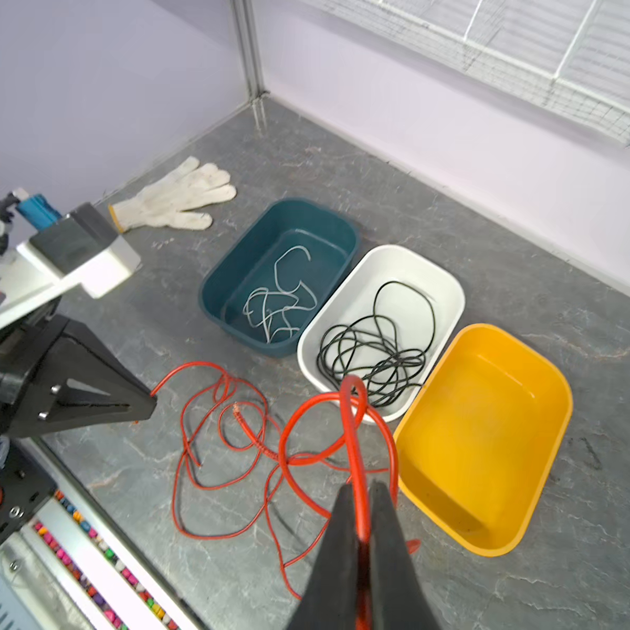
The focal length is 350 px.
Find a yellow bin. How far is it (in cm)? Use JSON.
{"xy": [482, 427], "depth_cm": 48.4}
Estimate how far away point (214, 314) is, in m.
0.523
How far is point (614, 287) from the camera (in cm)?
63.2
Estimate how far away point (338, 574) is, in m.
0.064
